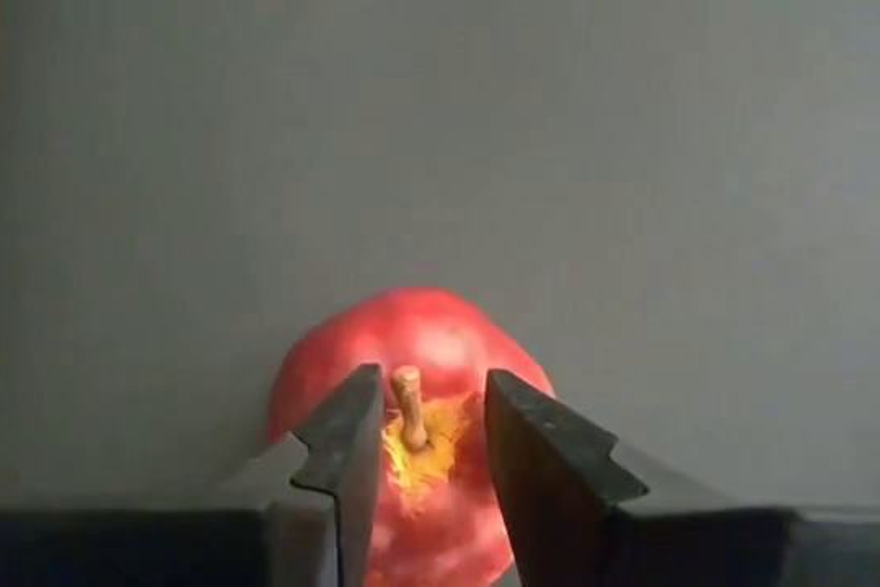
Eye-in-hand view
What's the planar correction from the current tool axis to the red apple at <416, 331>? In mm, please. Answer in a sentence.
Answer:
Aiming the tool tip at the red apple at <416, 331> without moving forward requires 5 millimeters left and 8 millimeters up.
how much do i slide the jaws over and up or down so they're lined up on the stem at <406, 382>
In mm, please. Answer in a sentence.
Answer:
Lining up the fingers on the stem at <406, 382> means moving them 7 millimeters left and 4 millimeters up.
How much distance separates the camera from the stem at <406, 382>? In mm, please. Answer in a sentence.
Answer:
The stem at <406, 382> sits 102 millimeters from the camera.
